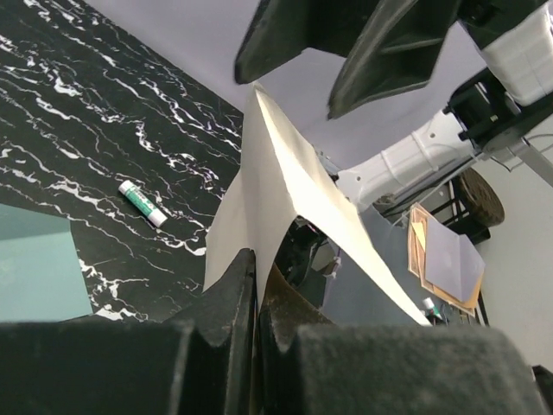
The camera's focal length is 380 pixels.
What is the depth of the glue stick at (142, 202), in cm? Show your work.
True size ~ 8.1 cm
Edges: (122, 183), (162, 222)
Size in pixels = sqrt((162 - 122)**2 + (222 - 183)**2) = 56 px
Depth = focal length * true size / size in pixels = 380 * 8.1 / 56 = 55.0 cm
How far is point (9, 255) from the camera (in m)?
0.420
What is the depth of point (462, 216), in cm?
204.5
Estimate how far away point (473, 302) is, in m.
0.903
